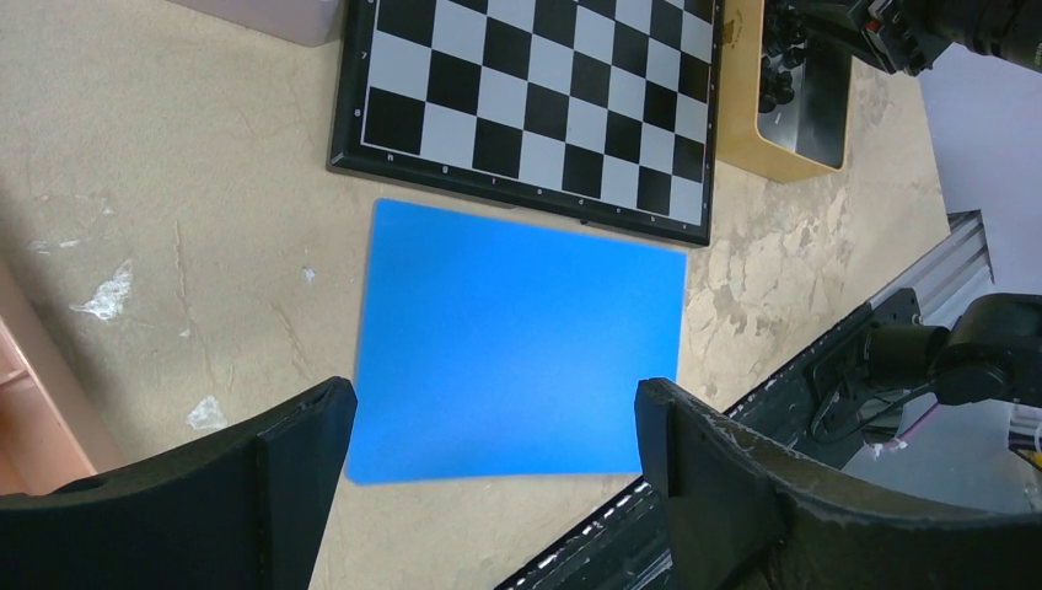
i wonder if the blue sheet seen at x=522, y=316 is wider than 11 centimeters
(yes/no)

yes

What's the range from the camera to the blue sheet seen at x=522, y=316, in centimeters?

34 centimeters

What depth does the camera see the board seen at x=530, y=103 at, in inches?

13 inches

